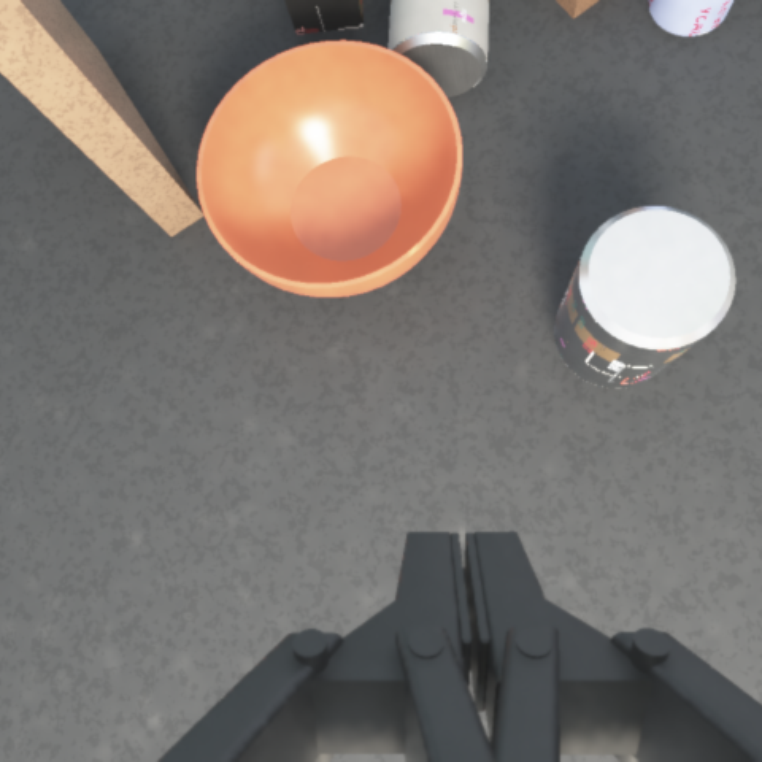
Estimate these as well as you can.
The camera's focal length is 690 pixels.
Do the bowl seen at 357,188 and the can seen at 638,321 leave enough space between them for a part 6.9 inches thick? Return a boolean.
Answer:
False
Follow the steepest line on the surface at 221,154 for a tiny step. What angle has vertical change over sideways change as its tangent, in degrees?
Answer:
78
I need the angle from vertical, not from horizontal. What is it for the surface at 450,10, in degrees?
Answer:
74
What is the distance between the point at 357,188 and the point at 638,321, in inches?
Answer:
9.1
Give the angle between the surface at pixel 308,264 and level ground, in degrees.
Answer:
37
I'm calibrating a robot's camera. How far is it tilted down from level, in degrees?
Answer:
77
